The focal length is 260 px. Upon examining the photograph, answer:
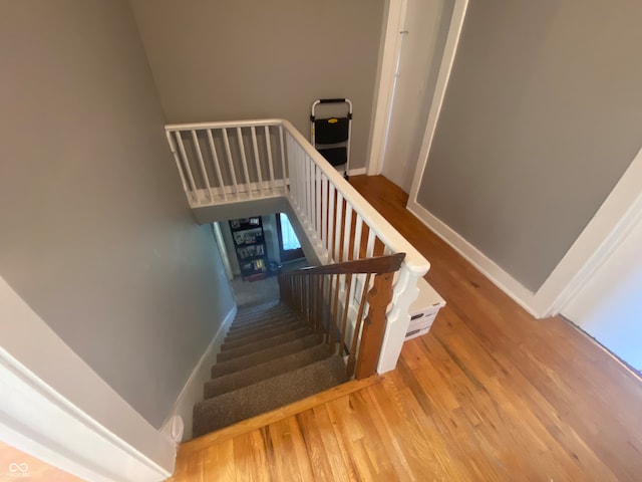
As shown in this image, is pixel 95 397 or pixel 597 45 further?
pixel 597 45

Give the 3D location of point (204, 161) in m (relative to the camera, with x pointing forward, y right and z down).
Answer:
(2.52, -1.13, -0.77)

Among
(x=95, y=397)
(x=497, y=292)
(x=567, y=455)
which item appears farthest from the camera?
(x=497, y=292)

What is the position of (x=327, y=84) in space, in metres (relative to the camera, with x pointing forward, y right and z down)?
(2.60, 0.06, -1.55)

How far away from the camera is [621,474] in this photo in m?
1.13

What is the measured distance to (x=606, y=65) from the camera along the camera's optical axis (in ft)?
4.16

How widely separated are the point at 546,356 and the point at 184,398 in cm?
212

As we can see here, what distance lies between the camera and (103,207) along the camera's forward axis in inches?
41.0

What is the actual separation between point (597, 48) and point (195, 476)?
2665mm

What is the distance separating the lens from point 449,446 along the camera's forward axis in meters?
1.18

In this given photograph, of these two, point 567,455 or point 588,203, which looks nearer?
point 567,455

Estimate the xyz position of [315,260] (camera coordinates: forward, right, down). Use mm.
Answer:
(2045, -43, 153)

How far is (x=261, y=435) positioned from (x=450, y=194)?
220 cm

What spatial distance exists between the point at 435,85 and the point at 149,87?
2279 mm

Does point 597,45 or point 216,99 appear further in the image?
point 216,99

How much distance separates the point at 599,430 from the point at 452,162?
6.07ft

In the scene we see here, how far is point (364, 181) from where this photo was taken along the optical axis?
3314 millimetres

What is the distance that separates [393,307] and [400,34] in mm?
2759

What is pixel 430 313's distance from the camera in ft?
5.02

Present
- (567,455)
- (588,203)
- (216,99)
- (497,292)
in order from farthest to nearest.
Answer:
(216,99) → (497,292) → (588,203) → (567,455)

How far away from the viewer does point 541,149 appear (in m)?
1.58

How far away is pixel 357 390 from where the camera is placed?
133 cm

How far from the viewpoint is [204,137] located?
94.7 inches
